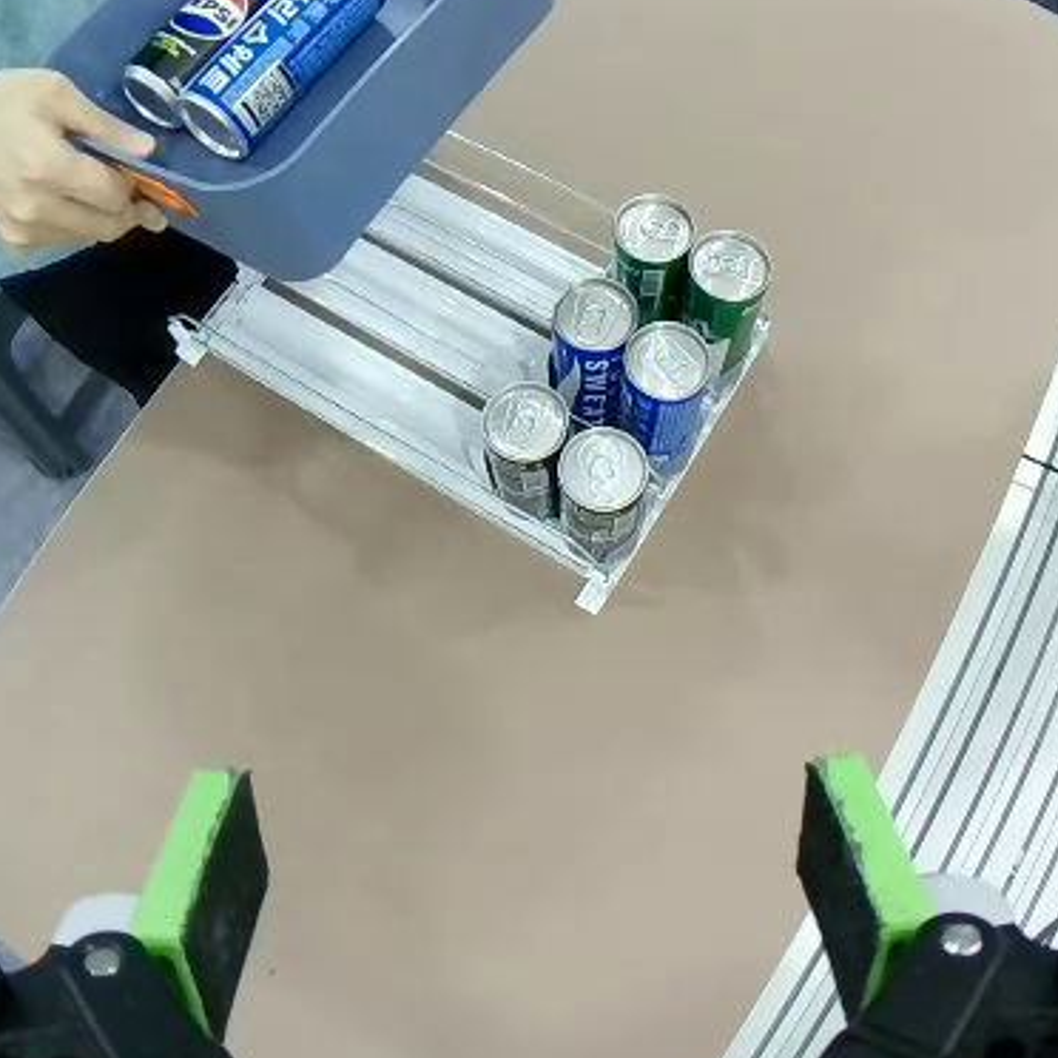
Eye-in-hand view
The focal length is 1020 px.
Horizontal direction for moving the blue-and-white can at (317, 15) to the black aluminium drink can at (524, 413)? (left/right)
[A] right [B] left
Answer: [A] right
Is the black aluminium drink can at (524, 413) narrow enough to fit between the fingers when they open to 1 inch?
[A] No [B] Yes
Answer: [A] No
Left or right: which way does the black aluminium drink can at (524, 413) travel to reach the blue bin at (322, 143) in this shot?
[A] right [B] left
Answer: [B] left
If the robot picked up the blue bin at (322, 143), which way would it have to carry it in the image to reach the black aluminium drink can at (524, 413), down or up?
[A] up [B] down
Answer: [B] down
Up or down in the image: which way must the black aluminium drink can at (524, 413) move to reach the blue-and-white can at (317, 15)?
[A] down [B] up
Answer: [B] up
